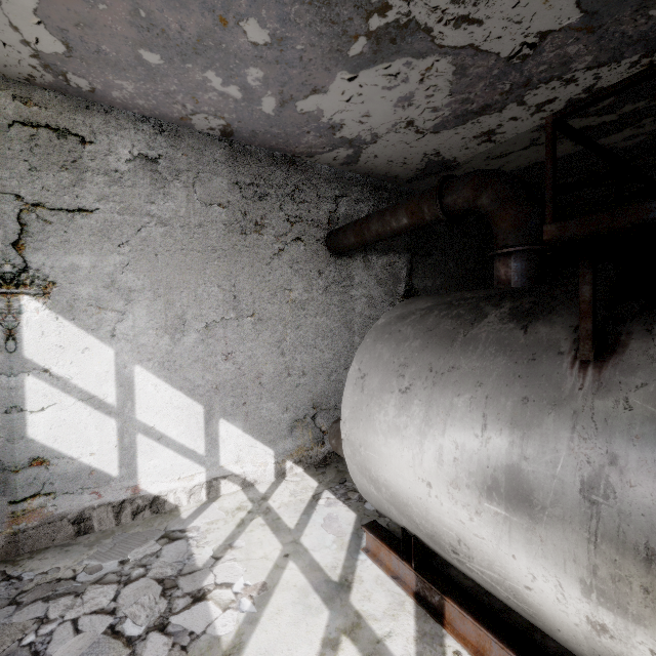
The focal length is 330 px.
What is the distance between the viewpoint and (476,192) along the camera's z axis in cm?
437

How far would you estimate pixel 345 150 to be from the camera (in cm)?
688

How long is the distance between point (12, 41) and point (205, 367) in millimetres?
5064

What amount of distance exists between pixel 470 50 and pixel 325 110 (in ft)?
7.48

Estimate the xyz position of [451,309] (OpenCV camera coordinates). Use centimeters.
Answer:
(149, -23, 396)

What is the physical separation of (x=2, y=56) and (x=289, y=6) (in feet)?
12.8

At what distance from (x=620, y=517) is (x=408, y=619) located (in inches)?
112

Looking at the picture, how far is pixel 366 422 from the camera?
4.04 metres

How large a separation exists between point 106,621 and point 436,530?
3758 mm

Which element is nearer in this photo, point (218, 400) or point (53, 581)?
point (53, 581)

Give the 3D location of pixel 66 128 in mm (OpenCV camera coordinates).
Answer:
(-4026, -3065, 5043)

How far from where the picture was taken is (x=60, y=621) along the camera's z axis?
361 centimetres

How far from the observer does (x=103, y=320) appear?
5324 millimetres

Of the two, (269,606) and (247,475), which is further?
(247,475)

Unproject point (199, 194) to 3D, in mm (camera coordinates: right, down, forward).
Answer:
(-2387, -2482, 6086)

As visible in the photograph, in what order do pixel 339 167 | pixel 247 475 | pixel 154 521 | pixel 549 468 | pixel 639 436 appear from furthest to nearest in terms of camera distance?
1. pixel 339 167
2. pixel 247 475
3. pixel 154 521
4. pixel 549 468
5. pixel 639 436

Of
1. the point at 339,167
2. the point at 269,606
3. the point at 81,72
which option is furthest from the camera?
the point at 339,167

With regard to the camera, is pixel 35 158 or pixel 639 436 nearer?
pixel 639 436

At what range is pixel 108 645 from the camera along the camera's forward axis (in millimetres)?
3416

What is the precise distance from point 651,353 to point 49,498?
7.39m

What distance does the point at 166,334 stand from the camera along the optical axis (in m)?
5.82

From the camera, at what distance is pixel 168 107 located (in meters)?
5.39

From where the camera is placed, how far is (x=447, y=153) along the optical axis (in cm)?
709
